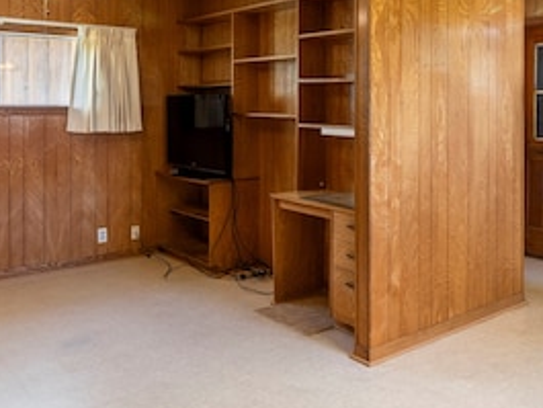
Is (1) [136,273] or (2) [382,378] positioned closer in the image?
(2) [382,378]

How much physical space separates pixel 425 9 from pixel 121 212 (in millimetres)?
3566

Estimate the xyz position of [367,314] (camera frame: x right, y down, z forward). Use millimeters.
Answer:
(547, 596, 3447)

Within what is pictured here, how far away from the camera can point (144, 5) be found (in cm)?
575

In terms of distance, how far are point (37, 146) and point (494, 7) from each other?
3.90m

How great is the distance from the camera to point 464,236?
3901 mm

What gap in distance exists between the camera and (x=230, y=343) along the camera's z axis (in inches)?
153

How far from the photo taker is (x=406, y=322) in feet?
12.0

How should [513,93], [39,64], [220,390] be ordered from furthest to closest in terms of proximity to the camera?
[39,64], [513,93], [220,390]

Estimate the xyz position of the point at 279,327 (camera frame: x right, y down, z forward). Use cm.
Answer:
(8, 78, 414)

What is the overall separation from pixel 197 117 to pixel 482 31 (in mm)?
2672

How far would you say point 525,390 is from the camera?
3094mm

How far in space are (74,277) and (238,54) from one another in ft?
7.58

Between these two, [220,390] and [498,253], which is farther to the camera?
[498,253]

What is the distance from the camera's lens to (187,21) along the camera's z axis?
595 centimetres

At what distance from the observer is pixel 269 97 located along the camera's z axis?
17.6ft

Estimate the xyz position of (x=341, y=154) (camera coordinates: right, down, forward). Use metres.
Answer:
(0.55, -0.39, 4.69)

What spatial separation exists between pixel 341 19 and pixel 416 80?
4.24 feet

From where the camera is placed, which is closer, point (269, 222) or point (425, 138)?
point (425, 138)

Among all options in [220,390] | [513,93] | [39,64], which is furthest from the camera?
[39,64]

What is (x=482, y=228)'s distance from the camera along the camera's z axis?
4015mm

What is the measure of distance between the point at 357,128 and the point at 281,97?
6.47 feet

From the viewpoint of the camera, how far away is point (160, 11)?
5.85 meters
